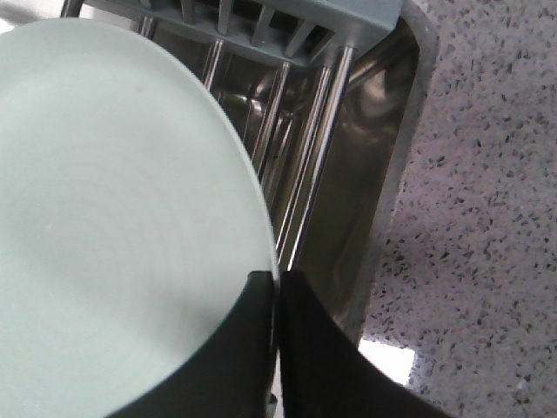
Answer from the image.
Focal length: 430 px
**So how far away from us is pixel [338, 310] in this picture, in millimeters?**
About 174mm.

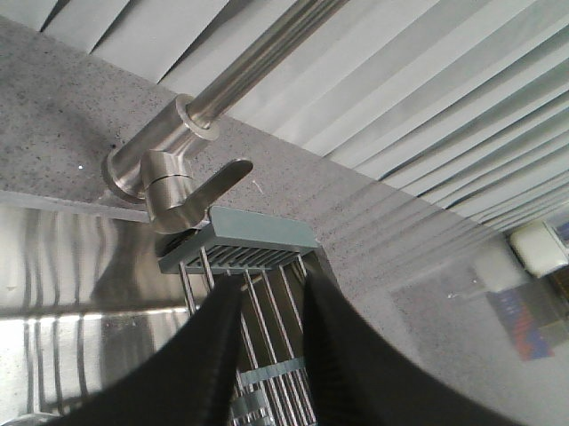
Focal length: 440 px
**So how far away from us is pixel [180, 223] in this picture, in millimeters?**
About 324mm.

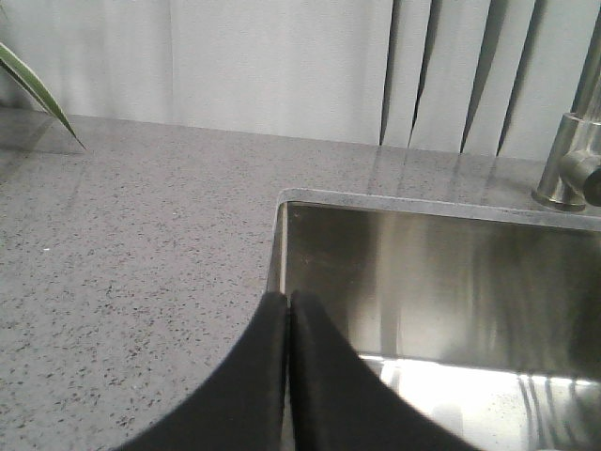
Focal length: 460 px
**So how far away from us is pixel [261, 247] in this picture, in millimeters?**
About 364mm.

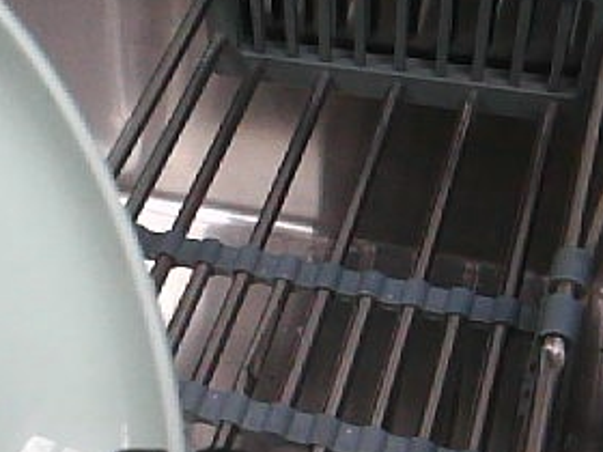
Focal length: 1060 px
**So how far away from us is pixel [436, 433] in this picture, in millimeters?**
About 399mm.

